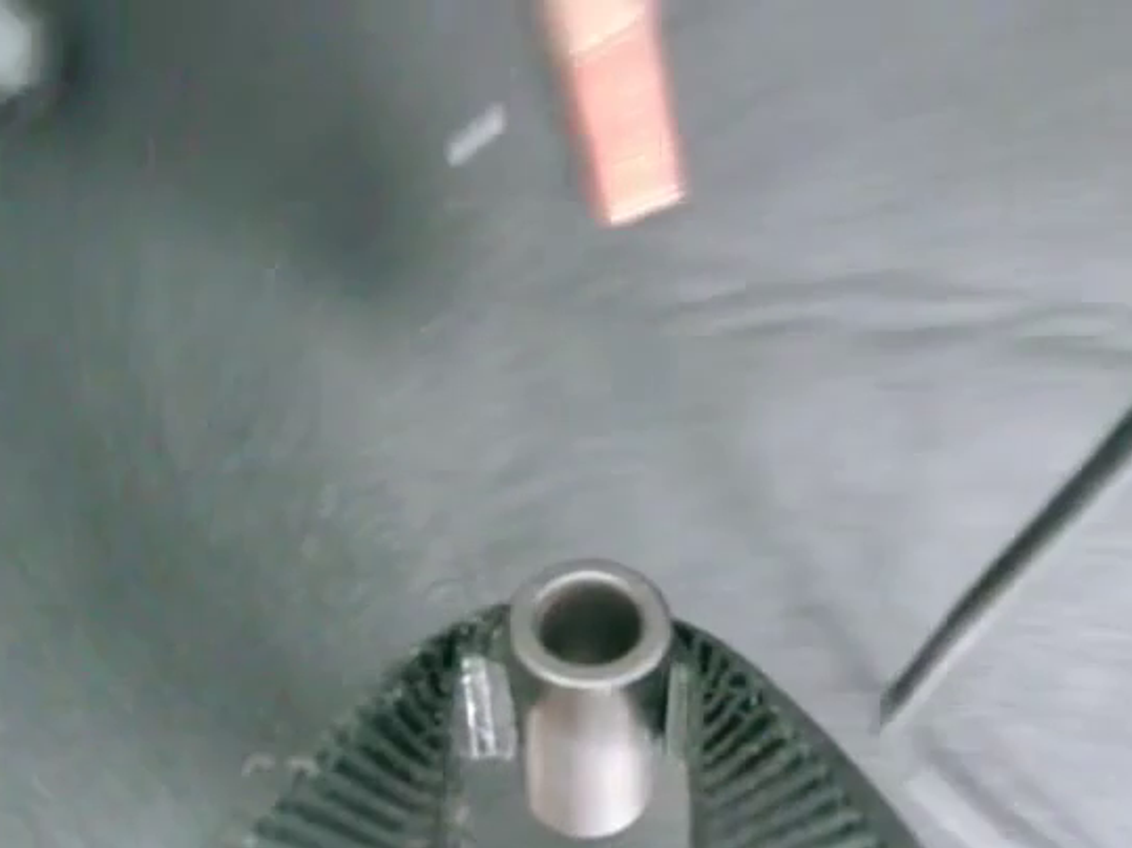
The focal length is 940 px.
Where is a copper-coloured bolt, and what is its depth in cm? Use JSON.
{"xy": [614, 103], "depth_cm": 14.6}
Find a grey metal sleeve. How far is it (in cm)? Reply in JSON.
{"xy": [582, 739], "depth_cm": 11.7}
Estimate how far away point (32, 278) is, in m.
0.162
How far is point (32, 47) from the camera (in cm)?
14.2
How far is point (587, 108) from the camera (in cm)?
14.6
